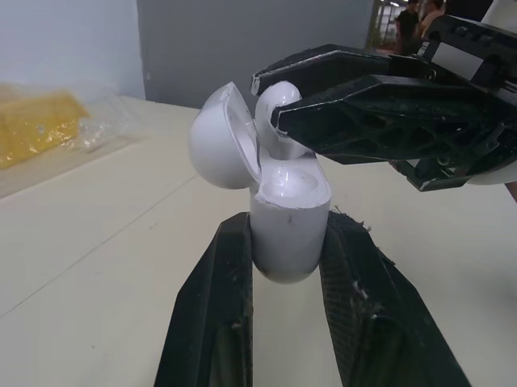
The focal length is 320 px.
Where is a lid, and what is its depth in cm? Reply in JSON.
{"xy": [223, 144], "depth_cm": 7.2}
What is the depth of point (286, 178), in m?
0.078
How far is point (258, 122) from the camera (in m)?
0.087
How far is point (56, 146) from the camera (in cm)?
44.1
